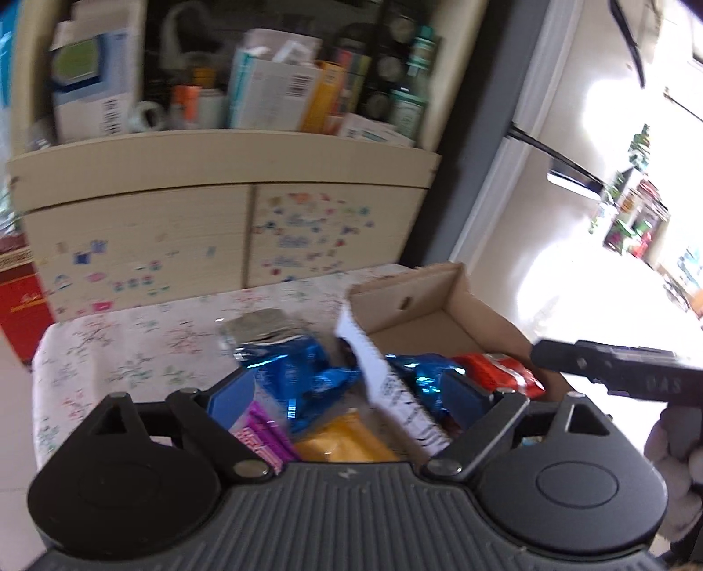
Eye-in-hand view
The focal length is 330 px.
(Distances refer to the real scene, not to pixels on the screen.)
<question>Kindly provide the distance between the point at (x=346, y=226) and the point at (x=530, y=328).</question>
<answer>about 92.1cm</answer>
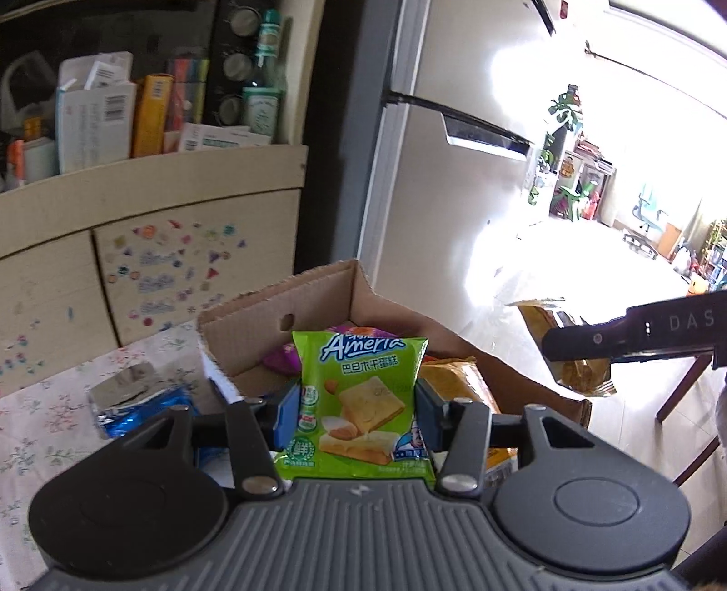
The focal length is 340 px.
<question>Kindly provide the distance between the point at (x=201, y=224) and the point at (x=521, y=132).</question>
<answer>about 67.5cm</answer>
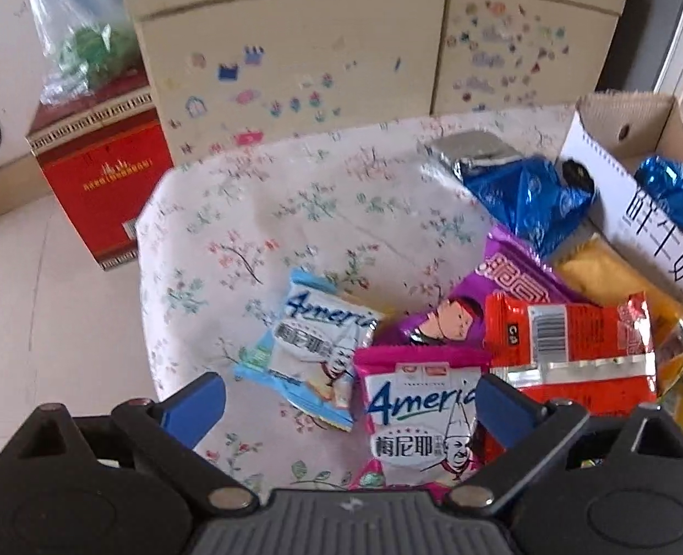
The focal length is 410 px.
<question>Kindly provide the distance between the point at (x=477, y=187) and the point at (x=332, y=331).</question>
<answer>about 16.1cm</answer>
